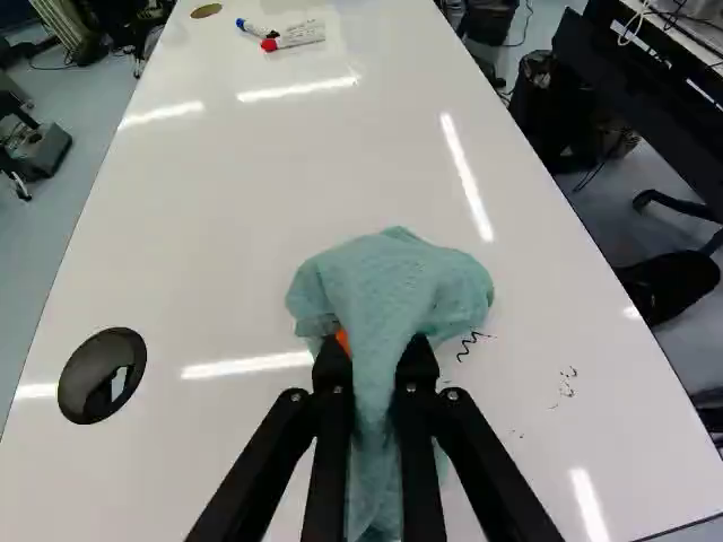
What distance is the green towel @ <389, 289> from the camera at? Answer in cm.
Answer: about 13.8cm
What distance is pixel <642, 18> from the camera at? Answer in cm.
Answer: about 48.3cm
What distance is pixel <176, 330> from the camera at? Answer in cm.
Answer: about 26.0cm
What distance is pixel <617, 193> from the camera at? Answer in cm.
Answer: about 125.9cm
